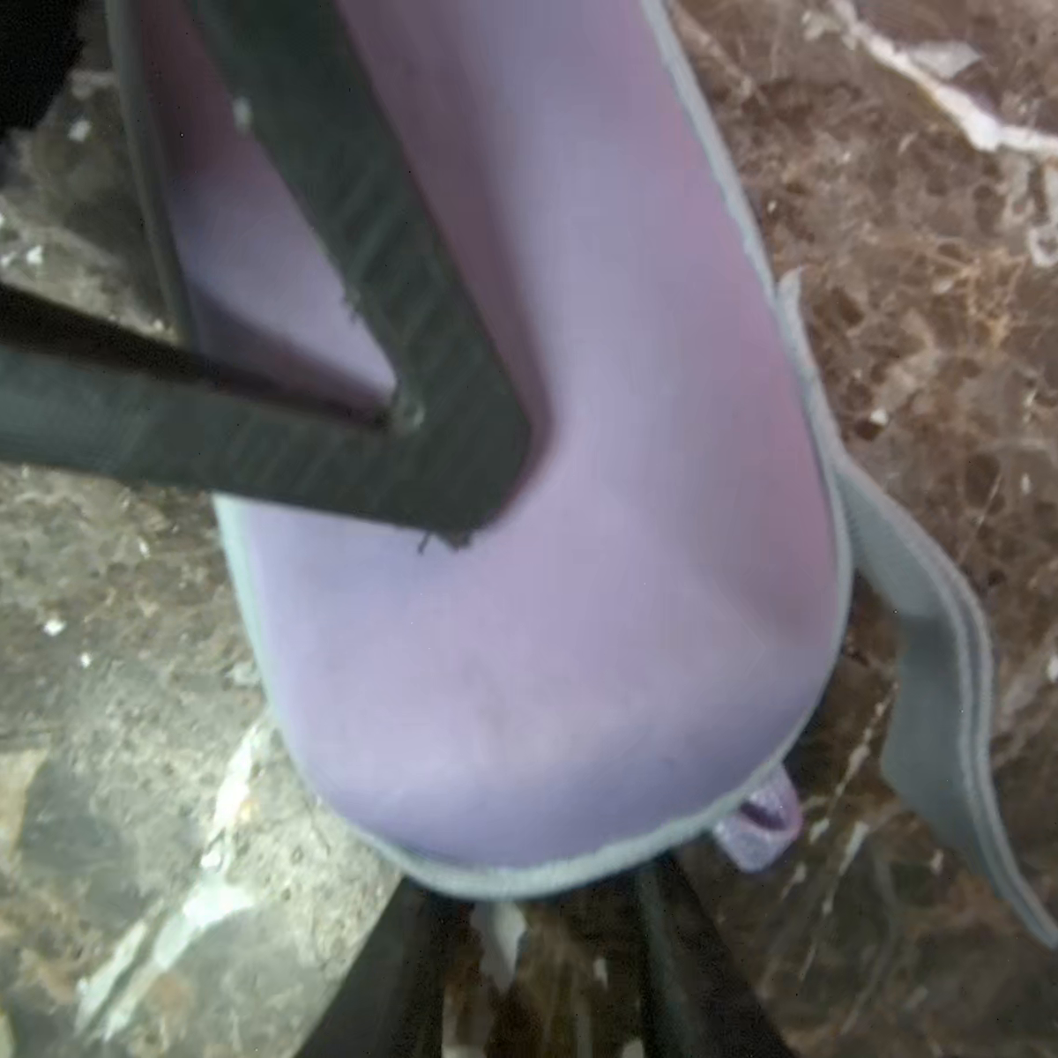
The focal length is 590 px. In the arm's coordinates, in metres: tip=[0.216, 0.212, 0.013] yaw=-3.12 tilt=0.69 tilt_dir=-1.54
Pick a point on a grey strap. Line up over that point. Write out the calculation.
Grey strap: at (963, 824)
Spot straight below the gripper: (538, 875)
Error right in the image ≈ 0.071 m
Error up in the image ≈ 0.007 m
Image right, in the arm's axes = (cos(yaw), sin(yaw)) = (cos(-3.12), sin(-3.12)) = (-1.000, -0.022)
Image up, in the arm's axes = (-sin(yaw), cos(yaw)) = (0.022, -1.000)
Move = error right * image right + error up * image up = 0.071 * (-1.000, -0.022) + 0.007 * (0.022, -1.000) = (-0.071, -0.009) m
New position = tip + move = (0.216, 0.212) + (-0.071, -0.009) = (0.145, 0.203) m
Distance to move = sqrt((-0.071)^2 + (-0.009)^2) = 0.072 m
Lined up to begin with (within 0.02 m)? 0.072 >= 0.02, so no
